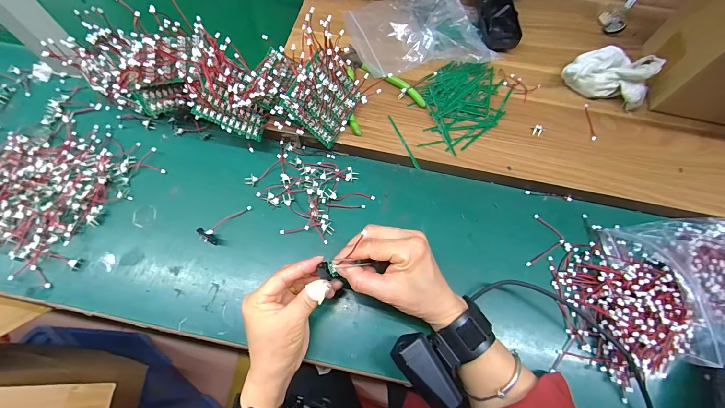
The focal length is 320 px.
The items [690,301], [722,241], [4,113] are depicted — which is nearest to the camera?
[690,301]

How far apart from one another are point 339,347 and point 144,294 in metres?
0.23

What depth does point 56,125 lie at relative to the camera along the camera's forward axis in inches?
17.75

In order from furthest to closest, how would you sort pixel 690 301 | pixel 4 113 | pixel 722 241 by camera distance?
pixel 4 113 > pixel 722 241 > pixel 690 301

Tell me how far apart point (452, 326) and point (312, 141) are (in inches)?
11.11

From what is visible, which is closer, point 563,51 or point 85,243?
point 85,243

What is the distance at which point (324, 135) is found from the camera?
40.0 cm

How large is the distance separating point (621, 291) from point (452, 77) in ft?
1.09

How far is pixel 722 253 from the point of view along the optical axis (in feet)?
1.22

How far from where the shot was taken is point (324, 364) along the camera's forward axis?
35.3cm

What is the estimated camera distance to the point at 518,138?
16.65 inches

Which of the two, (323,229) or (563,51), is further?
(563,51)

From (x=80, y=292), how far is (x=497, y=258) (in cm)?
49.5

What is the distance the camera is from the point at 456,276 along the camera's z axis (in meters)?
0.39

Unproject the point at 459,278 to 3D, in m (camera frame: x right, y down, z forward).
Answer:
(0.118, 0.090, 0.392)

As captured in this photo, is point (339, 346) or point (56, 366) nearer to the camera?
point (339, 346)

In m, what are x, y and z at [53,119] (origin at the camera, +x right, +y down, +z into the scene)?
(-0.432, -0.118, 0.453)

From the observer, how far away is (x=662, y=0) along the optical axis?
51.3 cm

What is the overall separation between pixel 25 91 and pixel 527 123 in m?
0.72

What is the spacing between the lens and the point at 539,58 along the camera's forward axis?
0.47 m

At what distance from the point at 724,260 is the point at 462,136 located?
1.057 feet

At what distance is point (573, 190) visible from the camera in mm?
410

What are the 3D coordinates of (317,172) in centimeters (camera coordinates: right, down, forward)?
(-6.0, -4.1, 42.5)
